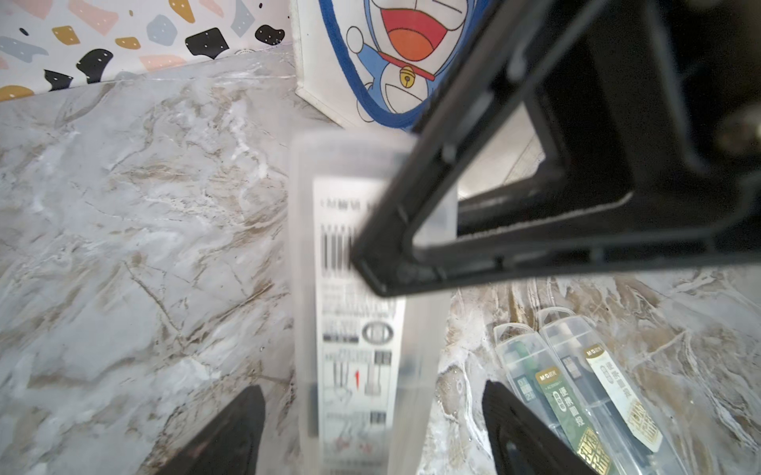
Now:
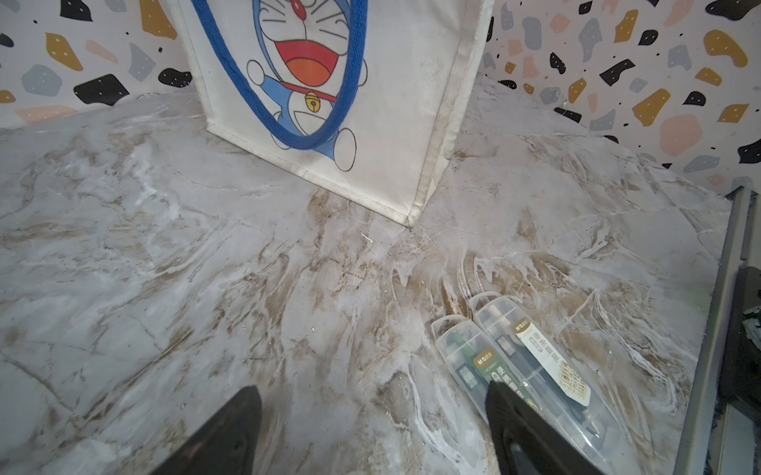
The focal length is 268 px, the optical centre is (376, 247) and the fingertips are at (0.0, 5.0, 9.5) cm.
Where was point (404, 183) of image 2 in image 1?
[489, 177]
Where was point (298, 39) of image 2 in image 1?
[406, 8]
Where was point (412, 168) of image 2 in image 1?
[503, 162]
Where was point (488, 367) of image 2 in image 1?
[550, 385]
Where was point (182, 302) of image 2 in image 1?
[265, 257]
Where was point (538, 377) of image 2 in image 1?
[602, 408]
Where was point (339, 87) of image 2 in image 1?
[440, 65]
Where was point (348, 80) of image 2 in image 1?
[454, 59]
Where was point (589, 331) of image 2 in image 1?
[670, 374]
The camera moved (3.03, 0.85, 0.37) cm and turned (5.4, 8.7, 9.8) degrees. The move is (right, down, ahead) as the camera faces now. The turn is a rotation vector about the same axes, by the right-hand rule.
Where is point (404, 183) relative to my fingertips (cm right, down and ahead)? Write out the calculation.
In image 1: (489, 177)
Lens distortion: small
Without the rotation = (489, 177) rotated by (-5.4, -8.7, -9.8) degrees = (432, 192)
Parallax in x = 432 - 404 = 28 px
Pixels from centre = 432 - 376 = 56 px
Depth = (focal length * move right - pixels from centre * move ahead) / parallax = (268 * 3.03 - 56 * 0.37) / 28 = (812.04 - 20.72) / 28 = 791.32 / 28 = 28.3 cm
Right of the camera: about 3.0 cm
Down from the camera: about -6.2 cm
From the fingertips = (right, down, depth) - fingertips = (3.0, -6.2, 28.3) - (0.0, 5.0, 9.5) = (3.0, -11.2, 18.8) cm
If I closed now, would that point be between the fingertips? no
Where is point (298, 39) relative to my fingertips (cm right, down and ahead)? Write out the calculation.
In image 1: (406, 8)
Lens distortion: small, but non-square pixels can throw off triangulation
Estimated depth: about 23.2 cm
Right of the camera: about -6.8 cm
Down from the camera: about -16.9 cm
From the fingertips = (right, down, depth) - fingertips = (-6.8, -16.9, 23.2) - (0.0, 5.0, 9.5) = (-6.8, -21.9, 13.7) cm
If I closed now, would that point be between the fingertips? no
